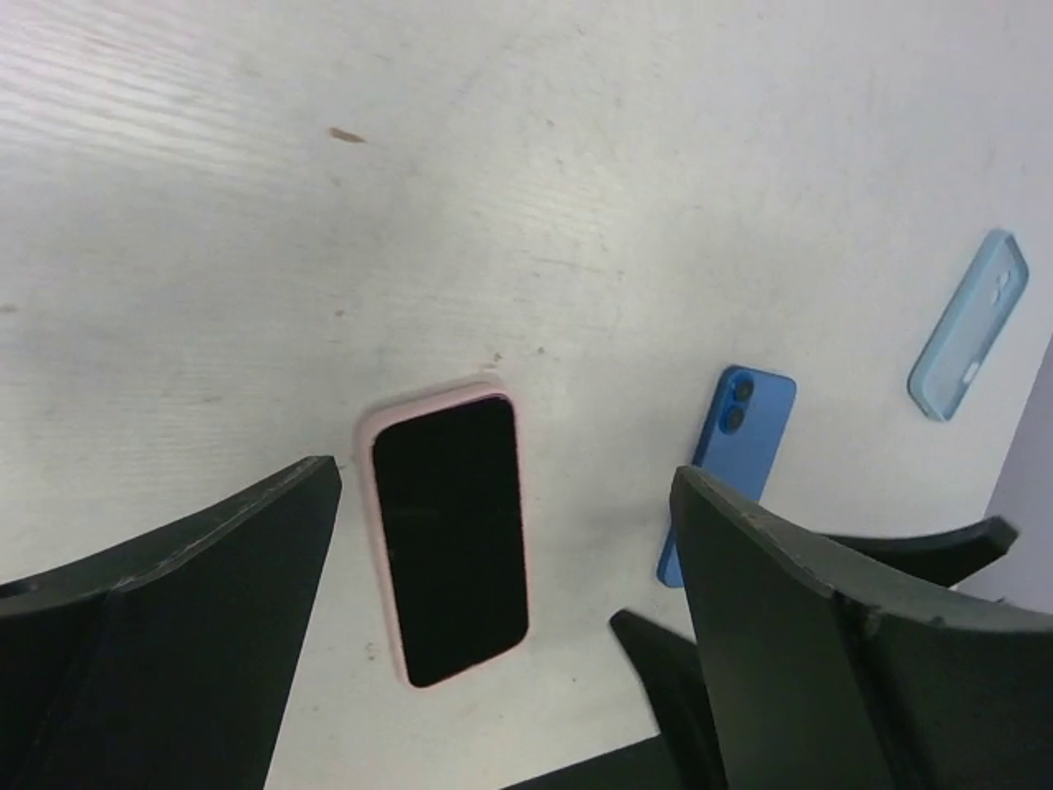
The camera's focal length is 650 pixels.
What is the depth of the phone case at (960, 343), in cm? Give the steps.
Actual span ≈ 15.5 cm
Edge pixels: (923, 410), (1016, 243)
Apparent span = √((1016 - 923)² + (410 - 243)²) = 191 px
Distance = focal length × actual span / apparent span = 650 × 15.5 / 191 = 52.7 cm
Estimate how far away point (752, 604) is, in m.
0.099
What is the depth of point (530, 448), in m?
0.325
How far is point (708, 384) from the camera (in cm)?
38.1
